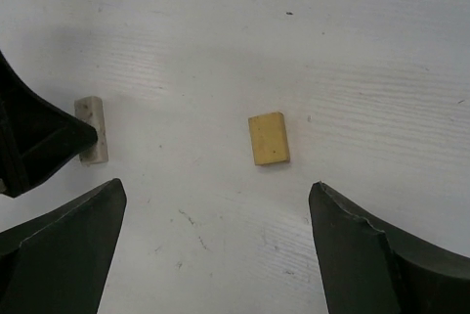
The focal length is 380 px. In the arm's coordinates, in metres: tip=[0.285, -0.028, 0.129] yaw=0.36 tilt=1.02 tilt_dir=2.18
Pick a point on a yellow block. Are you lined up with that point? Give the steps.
Yellow block: at (269, 138)
Spot straight below the gripper: (286, 187)
Offset right in the picture ≈ -0.010 m
Offset up in the picture ≈ 0.031 m
Picture right, in the arm's axes = (cos(yaw), sin(yaw)) = (cos(0.36), sin(0.36)) = (0.936, 0.352)
Picture up, in the arm's axes = (-sin(yaw), cos(yaw)) = (-0.352, 0.936)
Move = offset right · picture right + offset up · picture up = -0.010 · (0.936, 0.352) + 0.031 · (-0.352, 0.936) = (-0.020, 0.025) m
Goal = tip + move = (0.285, -0.028) + (-0.020, 0.025) = (0.265, -0.003) m
Distance to move = √((-0.020)² + 0.025²) = 0.032 m
Lined up (within 0.02 m)? 0.032 ≥ 0.02, so no
